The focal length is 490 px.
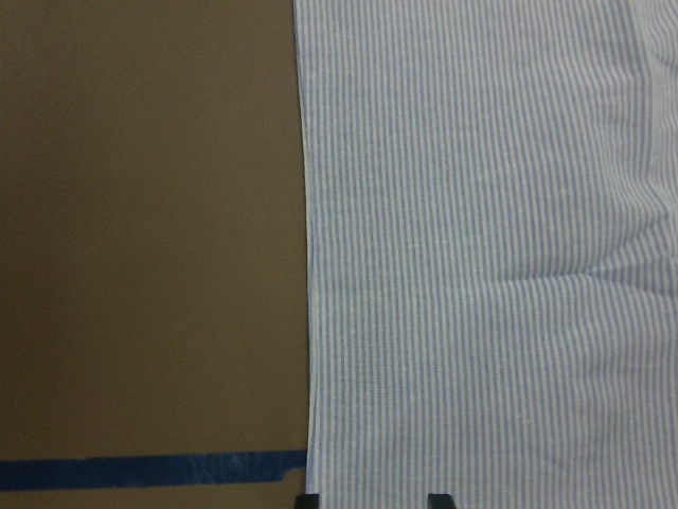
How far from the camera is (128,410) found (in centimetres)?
16.5

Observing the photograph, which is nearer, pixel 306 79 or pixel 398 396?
pixel 398 396

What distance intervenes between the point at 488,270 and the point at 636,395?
0.208 ft

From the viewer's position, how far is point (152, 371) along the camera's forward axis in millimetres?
167

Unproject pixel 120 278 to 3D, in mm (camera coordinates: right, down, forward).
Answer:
(-77, 7, 173)

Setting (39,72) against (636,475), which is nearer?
(636,475)

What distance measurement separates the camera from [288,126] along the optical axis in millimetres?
184

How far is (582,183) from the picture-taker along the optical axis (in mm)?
176

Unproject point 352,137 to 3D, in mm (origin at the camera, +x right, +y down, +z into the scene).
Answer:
(5, -44, 183)

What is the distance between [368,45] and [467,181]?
66mm

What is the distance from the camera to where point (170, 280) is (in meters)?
0.173

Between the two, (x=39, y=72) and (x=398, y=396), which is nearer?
(x=398, y=396)

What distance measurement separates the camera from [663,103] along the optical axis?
18.3 cm

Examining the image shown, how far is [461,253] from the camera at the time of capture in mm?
174

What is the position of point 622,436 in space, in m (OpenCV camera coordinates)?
(0.094, 0.059, 0.163)

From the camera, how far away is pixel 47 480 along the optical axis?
0.161 meters

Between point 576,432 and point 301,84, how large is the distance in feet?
0.511

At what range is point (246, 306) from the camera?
172mm

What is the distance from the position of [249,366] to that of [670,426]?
0.143 meters

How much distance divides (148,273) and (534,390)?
0.454 feet

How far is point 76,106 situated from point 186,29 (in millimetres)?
51
